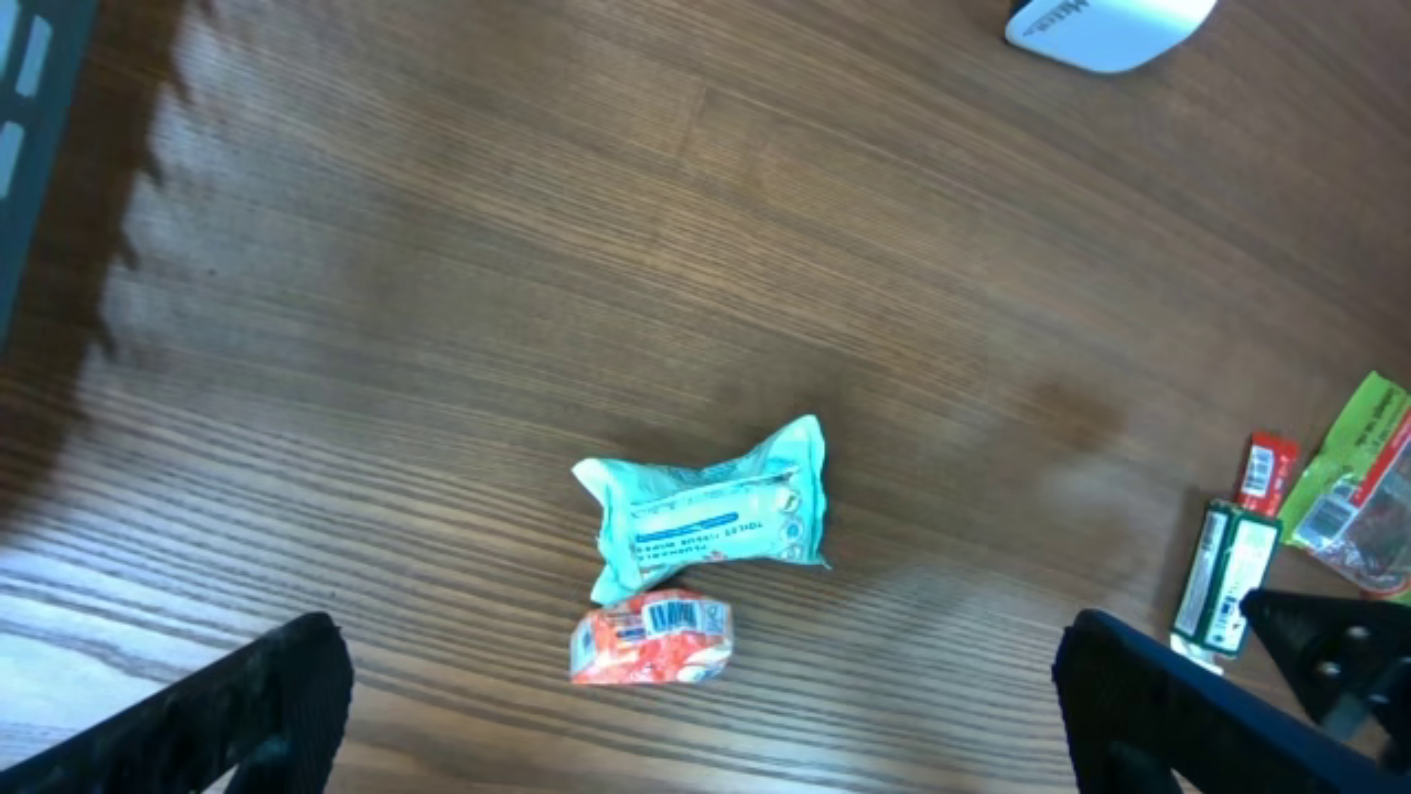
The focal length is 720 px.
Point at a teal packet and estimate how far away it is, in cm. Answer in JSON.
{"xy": [737, 508], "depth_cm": 33.6}
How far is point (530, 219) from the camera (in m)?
0.340
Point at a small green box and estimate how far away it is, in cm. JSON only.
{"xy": [1237, 543], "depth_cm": 46.1}
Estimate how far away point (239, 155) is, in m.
0.307
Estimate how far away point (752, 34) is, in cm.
35.8
